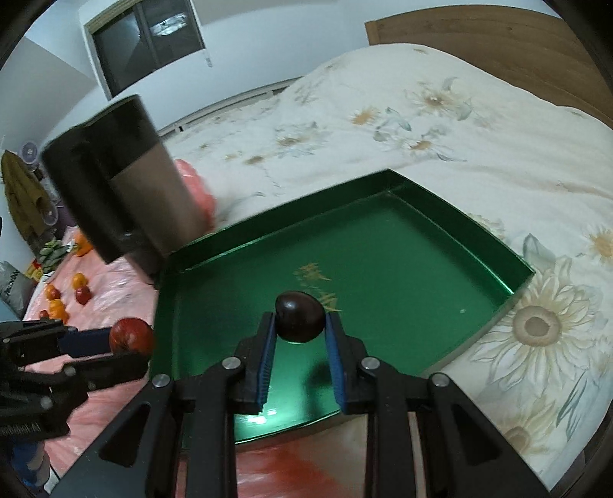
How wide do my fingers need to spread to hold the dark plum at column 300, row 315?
2.5 centimetres
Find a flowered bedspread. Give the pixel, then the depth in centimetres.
column 422, row 126, 38.4 centimetres
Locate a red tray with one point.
I don't see the red tray anywhere in the frame.
